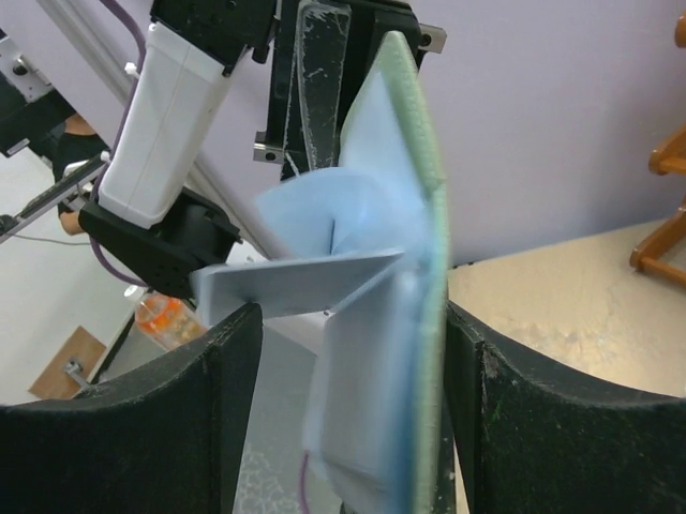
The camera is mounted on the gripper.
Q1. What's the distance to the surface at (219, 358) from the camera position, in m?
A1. 0.10 m

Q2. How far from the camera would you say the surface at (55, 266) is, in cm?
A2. 247 cm

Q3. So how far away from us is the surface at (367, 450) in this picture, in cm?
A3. 13 cm

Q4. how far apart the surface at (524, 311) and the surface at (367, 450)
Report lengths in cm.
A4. 55 cm

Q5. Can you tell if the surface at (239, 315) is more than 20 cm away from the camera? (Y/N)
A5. N

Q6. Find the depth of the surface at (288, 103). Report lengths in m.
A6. 0.21 m

